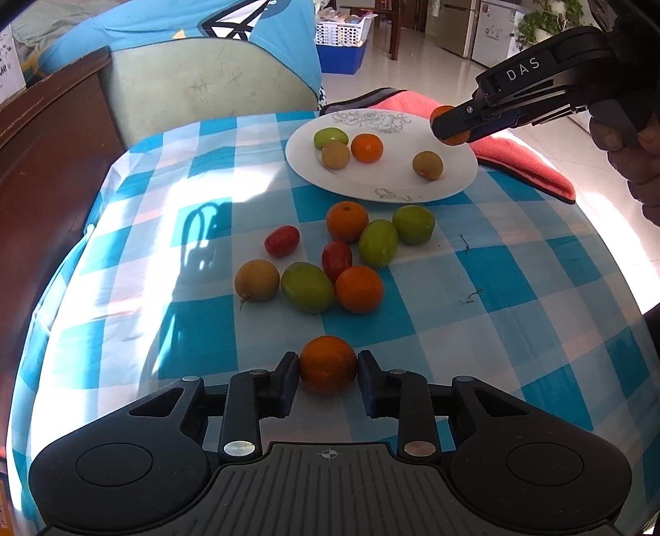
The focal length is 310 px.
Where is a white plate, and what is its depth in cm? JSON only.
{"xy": [390, 179], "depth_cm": 28.0}
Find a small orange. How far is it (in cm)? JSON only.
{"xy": [328, 361], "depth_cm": 14.0}
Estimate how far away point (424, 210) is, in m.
0.222
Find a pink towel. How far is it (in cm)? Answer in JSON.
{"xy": [503, 153], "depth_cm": 29.9}
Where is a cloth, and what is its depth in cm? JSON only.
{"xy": [532, 309], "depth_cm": 19.9}
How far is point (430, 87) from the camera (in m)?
1.441
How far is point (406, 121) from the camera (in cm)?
34.6
